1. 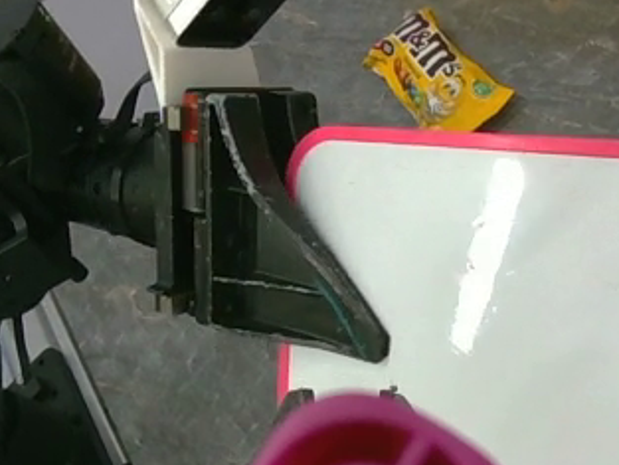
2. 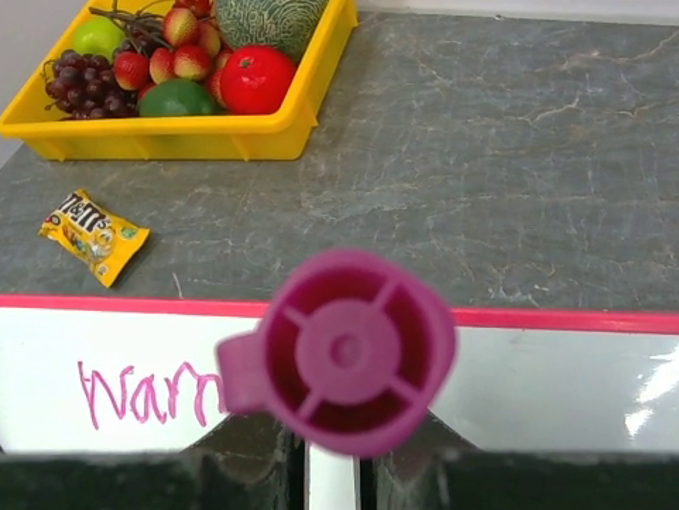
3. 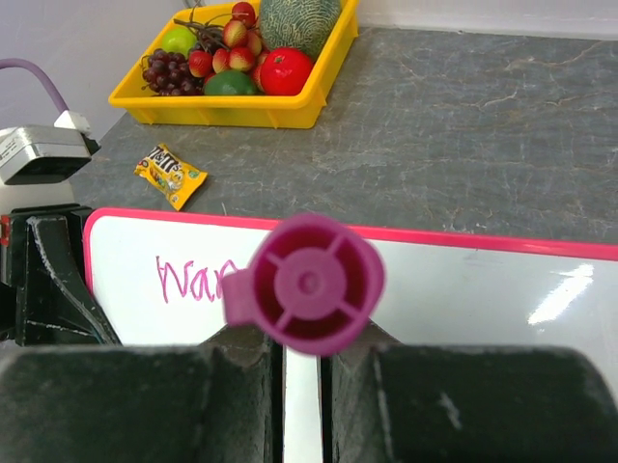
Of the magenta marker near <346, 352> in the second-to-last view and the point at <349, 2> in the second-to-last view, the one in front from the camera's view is the magenta marker near <346, 352> in the second-to-last view.
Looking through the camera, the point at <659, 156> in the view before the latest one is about 0.416 meters away.
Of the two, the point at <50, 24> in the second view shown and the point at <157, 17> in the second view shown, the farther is the point at <50, 24> in the second view shown.
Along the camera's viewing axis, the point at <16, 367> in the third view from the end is 0.648 meters out.
